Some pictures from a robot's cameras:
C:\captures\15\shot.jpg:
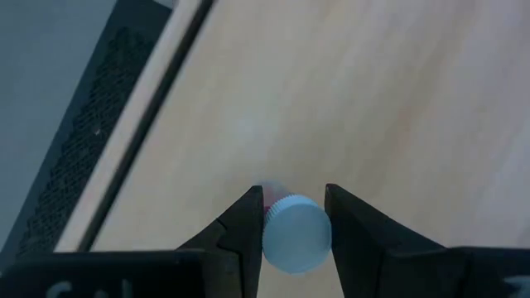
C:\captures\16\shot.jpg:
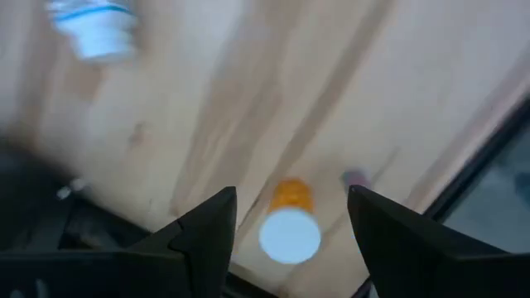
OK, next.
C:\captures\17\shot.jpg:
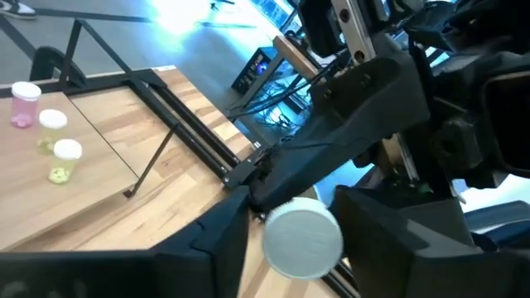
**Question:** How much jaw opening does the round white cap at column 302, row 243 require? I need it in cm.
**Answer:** 2.6cm

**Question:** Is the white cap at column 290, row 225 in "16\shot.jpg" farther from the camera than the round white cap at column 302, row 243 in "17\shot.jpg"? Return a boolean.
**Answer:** true

